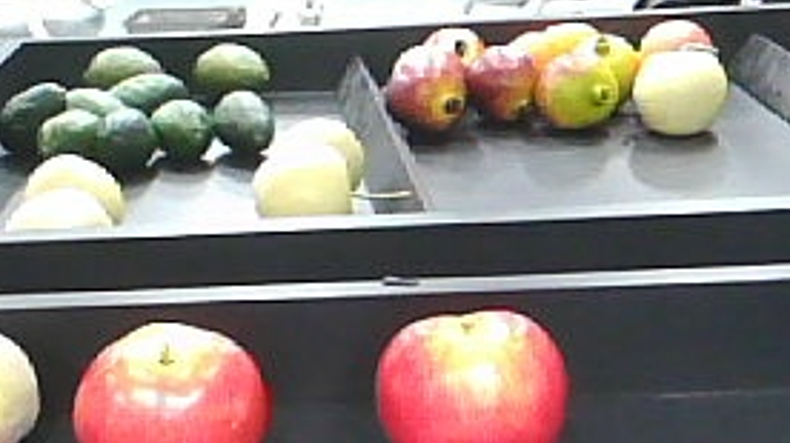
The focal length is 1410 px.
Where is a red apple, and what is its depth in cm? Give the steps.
Location: (467, 381)
Edge pixels: (378, 413), (566, 393)
Apparent span = √((566 - 378)² + (413 - 393)²) = 189 px
Physical span ≈ 9.5 cm
Depth = focal length · physical span / apparent span = 1410 · 9.5 / 189 = 70.9 cm
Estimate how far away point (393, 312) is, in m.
0.80
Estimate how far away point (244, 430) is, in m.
0.71
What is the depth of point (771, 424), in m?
0.78
